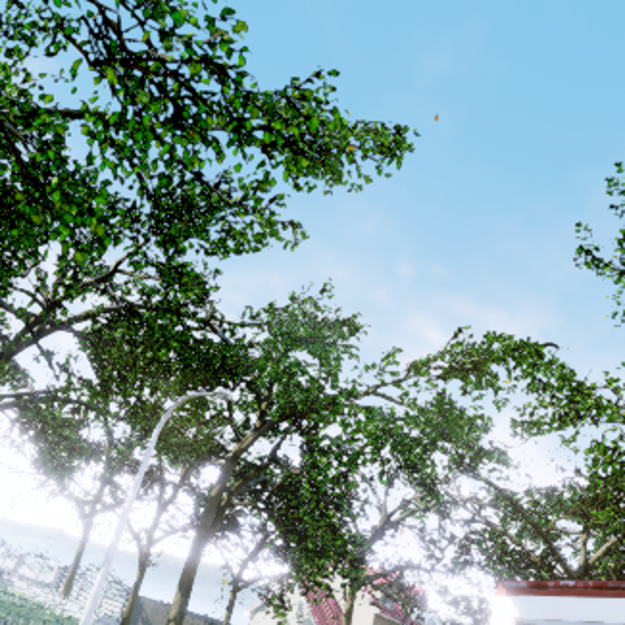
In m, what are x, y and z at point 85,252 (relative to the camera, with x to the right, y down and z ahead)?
(-5.04, -1.24, 13.17)

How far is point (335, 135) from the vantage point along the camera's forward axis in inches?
493

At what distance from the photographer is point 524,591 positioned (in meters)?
1.90

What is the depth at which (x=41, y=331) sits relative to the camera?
19.9 metres

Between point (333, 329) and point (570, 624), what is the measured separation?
21584 millimetres

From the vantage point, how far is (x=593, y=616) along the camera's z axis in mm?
1780

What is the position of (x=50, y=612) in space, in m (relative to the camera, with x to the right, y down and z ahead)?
(-13.72, 15.70, 28.95)

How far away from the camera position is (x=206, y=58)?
273 inches

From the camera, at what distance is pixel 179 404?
730 inches

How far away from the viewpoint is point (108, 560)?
1536cm

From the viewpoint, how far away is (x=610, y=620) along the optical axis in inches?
69.1

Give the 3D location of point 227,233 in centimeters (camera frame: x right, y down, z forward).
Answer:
(-250, -208, 1739)

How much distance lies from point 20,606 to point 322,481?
21.8 meters

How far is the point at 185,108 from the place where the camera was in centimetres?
775
